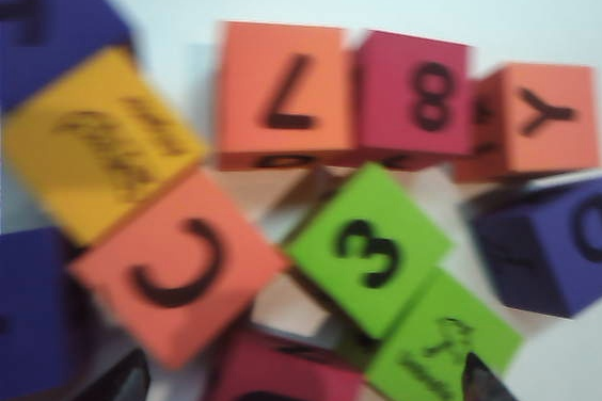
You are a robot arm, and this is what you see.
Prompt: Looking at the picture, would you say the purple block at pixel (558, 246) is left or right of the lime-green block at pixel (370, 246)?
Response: Right

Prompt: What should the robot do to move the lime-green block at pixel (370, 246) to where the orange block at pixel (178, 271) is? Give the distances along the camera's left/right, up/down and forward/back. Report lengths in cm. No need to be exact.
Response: 7 centimeters to the left, 0 centimeters down, 2 centimeters back

